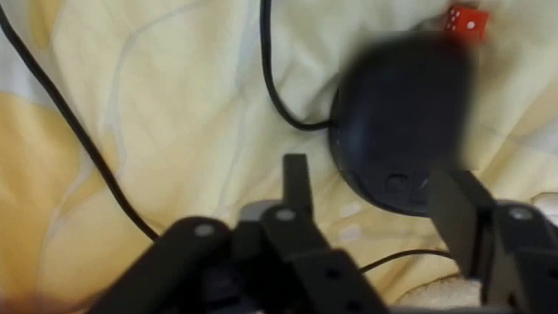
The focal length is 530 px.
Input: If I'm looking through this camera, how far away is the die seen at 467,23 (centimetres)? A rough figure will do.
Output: 27 cm from the camera.
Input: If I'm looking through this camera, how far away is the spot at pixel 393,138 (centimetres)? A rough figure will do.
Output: 27 cm from the camera.
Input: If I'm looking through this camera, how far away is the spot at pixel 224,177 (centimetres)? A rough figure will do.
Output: 30 cm from the camera.
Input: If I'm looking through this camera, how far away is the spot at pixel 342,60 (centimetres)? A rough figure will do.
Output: 28 cm from the camera.
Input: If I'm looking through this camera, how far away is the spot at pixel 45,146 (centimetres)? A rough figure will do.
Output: 29 cm from the camera.
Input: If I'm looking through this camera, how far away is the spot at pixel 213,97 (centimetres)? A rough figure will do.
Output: 28 cm from the camera.
